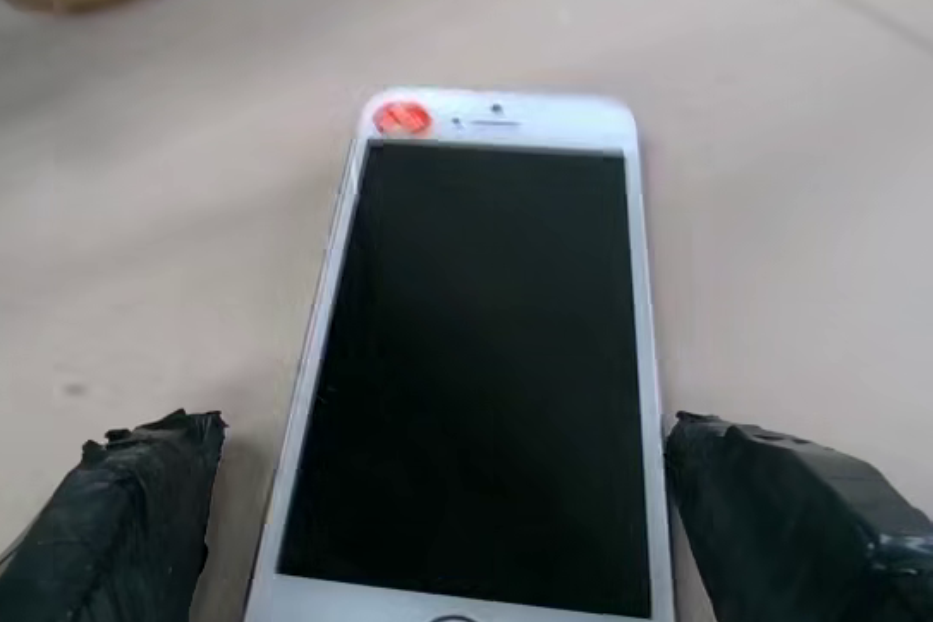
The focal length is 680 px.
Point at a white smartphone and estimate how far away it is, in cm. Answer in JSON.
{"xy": [461, 571], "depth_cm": 9.2}
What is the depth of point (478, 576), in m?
0.091
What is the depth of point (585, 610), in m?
0.088
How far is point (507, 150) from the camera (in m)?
0.130
